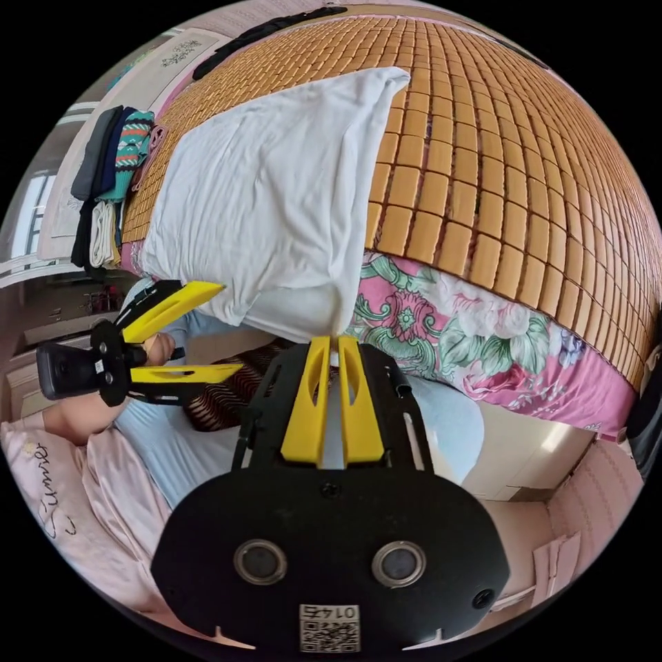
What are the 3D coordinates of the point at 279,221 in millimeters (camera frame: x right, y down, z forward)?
(-42, -99, 146)

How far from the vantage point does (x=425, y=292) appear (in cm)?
12.8

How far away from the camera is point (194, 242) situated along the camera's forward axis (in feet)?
0.667

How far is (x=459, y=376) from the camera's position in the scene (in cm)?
13.3

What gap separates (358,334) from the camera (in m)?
0.163

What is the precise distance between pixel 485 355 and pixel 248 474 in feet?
0.532

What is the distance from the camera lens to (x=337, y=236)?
12.2 cm

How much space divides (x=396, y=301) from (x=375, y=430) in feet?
0.330

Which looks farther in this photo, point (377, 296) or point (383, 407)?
point (377, 296)

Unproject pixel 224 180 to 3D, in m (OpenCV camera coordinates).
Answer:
(-0.127, -0.191, 0.170)

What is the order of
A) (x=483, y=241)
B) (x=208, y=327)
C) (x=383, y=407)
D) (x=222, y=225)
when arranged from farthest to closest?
(x=208, y=327) → (x=222, y=225) → (x=483, y=241) → (x=383, y=407)

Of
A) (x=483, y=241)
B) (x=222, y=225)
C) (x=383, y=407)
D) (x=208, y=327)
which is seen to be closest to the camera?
(x=383, y=407)

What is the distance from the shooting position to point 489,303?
11.1 centimetres

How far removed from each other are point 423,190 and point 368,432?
0.526ft

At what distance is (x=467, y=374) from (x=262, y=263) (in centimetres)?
20.0

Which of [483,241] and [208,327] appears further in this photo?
[208,327]

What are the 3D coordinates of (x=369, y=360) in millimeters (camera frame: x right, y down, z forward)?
(20, 12, 95)

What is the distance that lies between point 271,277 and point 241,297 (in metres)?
0.054

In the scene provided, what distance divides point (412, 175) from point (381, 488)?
18.5 cm

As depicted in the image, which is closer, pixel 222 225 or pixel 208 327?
pixel 222 225

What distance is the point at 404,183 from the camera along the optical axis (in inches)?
4.46

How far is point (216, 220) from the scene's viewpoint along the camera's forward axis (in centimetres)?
18.1

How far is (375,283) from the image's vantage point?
5.53 inches
